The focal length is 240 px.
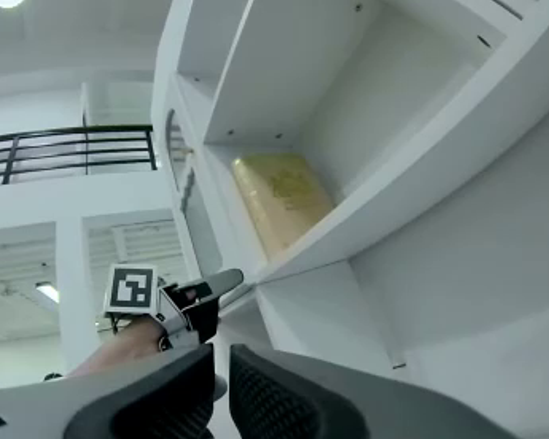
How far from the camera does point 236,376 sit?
0.309ft

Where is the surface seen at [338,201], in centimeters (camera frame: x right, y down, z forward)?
(13.9, -4.0, 53.0)

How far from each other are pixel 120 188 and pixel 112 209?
0.781 feet

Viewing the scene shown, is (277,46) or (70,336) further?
(70,336)

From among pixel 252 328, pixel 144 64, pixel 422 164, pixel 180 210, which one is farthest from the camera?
pixel 144 64

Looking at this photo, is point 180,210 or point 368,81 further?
point 180,210

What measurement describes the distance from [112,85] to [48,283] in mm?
3210

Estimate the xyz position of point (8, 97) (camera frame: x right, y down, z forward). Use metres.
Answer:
(-3.879, -1.964, 2.021)

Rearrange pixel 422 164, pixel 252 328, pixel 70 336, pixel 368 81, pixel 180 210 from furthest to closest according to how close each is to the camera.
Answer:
pixel 70 336 → pixel 180 210 → pixel 252 328 → pixel 368 81 → pixel 422 164

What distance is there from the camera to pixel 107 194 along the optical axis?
1797mm

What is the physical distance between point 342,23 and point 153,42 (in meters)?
4.192

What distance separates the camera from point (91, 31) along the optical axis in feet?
7.696

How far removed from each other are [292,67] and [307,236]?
0.341m

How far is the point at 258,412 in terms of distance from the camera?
0.262ft

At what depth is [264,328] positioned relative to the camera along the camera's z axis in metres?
0.627

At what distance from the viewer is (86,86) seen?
2.766 meters

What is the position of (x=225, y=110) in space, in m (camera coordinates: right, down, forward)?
(-0.092, -0.220, 0.450)

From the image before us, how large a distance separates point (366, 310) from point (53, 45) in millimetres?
4582

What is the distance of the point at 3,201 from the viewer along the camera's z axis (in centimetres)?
125.5

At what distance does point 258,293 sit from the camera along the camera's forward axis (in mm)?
379

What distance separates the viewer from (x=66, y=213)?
5.008 feet

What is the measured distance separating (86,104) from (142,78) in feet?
3.268

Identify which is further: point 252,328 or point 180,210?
point 180,210
